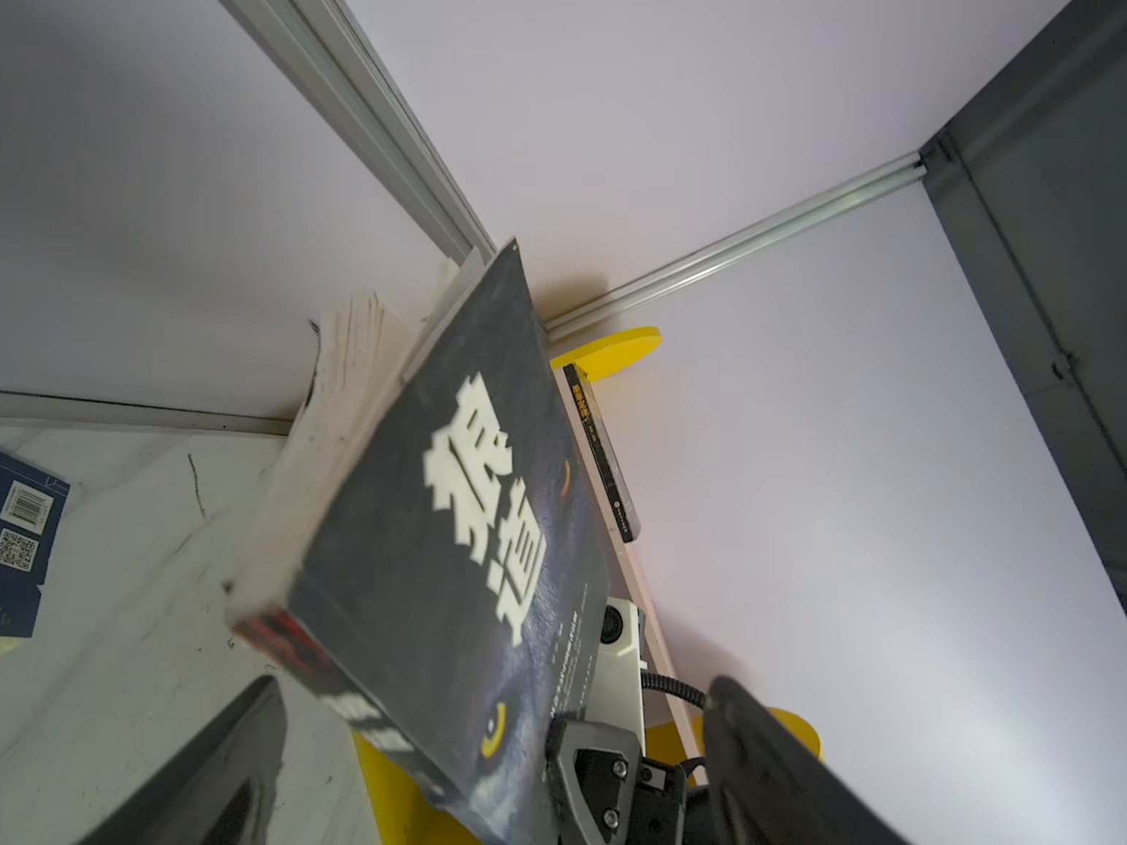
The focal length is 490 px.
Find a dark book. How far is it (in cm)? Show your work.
Pixel: (428, 565)
Endpoints: (385, 753), (498, 255)
Span in the image = sqrt((498 - 385)**2 + (753 - 255)**2) = 511 px
Actual span ~ 14.7 cm
Depth = focal length * actual span / span in the image = 490 * 14.7 / 511 = 14.1 cm
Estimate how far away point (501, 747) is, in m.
0.172
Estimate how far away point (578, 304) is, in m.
0.747
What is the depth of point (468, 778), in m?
0.149
